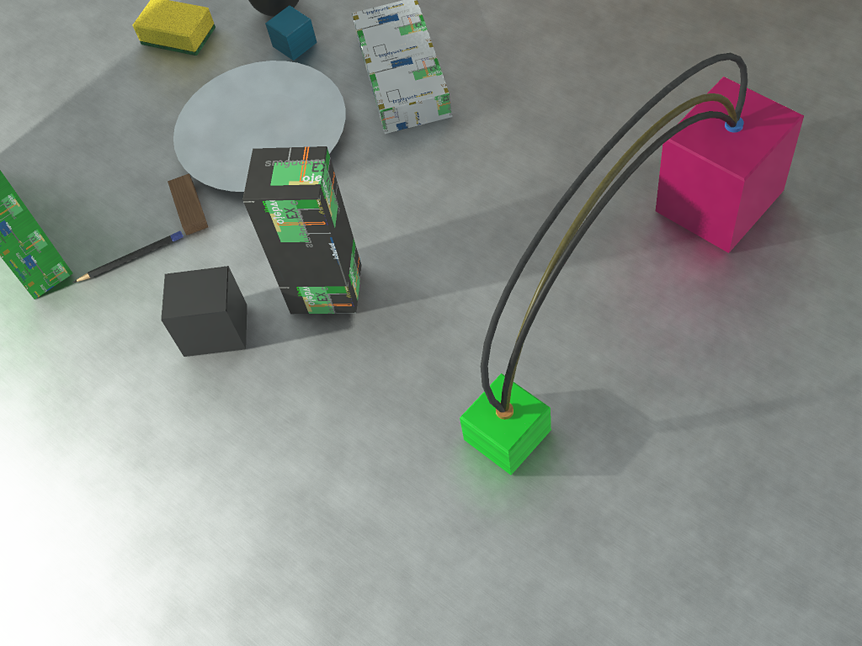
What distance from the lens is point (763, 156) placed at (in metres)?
1.03

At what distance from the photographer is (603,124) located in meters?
1.24

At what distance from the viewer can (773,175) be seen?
108.4 cm

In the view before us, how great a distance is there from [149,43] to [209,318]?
0.52 metres

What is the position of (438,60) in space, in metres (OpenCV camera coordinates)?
(0.009, -0.334, 1.323)

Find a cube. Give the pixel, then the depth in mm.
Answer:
(291, 33), 1320 mm

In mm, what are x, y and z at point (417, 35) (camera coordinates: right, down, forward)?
(-17, -356, 1292)

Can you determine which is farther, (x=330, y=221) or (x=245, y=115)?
(x=245, y=115)

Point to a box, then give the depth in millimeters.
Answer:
(304, 229), 1006 millimeters

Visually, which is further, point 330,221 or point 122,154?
point 122,154

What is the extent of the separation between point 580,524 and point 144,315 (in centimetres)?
53.4

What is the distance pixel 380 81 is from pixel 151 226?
0.32 metres

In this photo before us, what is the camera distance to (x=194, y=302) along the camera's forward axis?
106.9 cm

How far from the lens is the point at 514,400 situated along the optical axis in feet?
3.26

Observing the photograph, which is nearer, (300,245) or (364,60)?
(300,245)

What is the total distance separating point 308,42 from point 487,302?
0.47 meters

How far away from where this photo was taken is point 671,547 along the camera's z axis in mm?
955

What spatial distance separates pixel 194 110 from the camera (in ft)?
4.28

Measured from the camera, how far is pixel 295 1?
137.2cm
